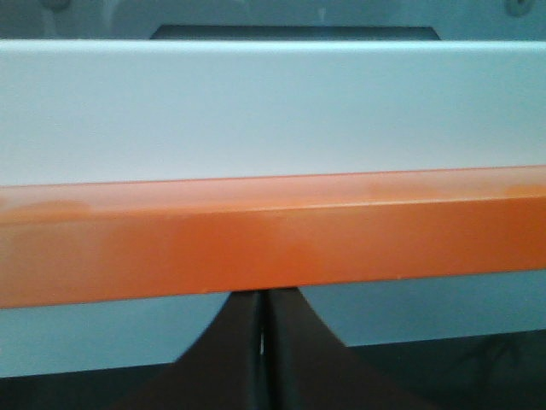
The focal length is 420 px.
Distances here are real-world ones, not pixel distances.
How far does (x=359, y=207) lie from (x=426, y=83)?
0.051 metres

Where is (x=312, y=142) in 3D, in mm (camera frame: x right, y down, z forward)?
(15, -14, 134)

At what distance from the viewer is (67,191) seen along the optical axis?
4.74 inches

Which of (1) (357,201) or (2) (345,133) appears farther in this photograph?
(2) (345,133)

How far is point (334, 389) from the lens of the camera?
0.063m

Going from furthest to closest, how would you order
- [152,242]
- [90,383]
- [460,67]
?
[90,383], [460,67], [152,242]

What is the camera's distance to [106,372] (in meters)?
0.170

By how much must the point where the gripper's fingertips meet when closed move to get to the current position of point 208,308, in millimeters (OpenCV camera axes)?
(-22, 18, 43)

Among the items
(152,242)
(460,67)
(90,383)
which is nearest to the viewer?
(152,242)

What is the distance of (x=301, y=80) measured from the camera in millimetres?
126

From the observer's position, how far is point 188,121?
0.128 metres

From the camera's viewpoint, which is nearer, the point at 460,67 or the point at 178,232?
the point at 178,232

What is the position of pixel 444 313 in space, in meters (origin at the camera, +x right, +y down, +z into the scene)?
(0.076, 0.054, 0.181)

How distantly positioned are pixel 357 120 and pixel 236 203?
51mm

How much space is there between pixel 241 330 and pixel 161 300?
8.9 centimetres

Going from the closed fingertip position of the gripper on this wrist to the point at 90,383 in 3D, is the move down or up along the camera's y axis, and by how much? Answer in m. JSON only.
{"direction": "down", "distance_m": 0.050}

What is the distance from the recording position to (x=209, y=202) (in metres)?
0.110

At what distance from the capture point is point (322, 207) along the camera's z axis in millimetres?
108

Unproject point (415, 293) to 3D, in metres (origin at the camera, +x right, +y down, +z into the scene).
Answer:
(0.062, 0.044, 0.174)

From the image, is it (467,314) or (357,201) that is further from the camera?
(467,314)

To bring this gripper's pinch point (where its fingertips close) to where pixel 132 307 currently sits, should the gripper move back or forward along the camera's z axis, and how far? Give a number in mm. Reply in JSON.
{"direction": "forward", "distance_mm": 41}

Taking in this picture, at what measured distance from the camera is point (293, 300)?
0.094 meters

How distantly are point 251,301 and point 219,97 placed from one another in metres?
0.062

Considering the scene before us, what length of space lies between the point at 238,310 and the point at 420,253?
0.052 meters

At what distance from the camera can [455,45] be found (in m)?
0.128

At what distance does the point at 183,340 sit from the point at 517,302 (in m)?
0.145

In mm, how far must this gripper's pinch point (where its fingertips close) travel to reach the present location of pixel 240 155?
42
